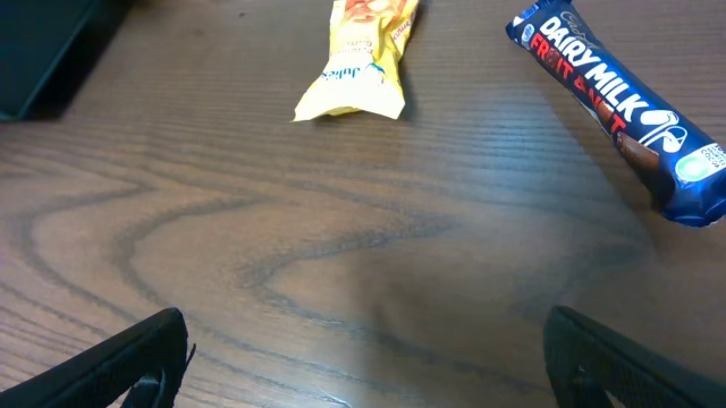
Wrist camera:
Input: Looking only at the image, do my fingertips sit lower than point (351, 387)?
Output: No.
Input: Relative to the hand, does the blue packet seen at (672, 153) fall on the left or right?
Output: Right.
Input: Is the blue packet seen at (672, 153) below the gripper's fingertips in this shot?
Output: No.
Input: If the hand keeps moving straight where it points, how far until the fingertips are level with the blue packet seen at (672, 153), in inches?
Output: 2.8 inches.
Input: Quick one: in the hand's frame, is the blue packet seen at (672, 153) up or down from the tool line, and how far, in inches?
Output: 1.1 inches up.
